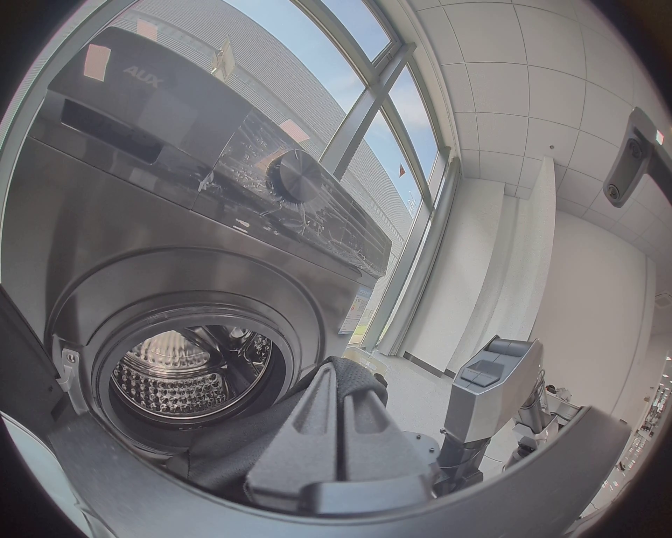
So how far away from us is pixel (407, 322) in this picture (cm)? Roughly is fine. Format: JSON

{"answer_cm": 206}

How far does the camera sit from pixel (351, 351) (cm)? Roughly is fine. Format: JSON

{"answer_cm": 104}

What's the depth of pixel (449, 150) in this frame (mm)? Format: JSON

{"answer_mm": 1917}

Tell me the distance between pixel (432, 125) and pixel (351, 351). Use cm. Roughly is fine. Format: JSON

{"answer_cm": 246}

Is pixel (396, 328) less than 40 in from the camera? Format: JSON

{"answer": false}

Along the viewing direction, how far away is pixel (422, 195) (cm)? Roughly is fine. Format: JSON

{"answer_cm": 198}

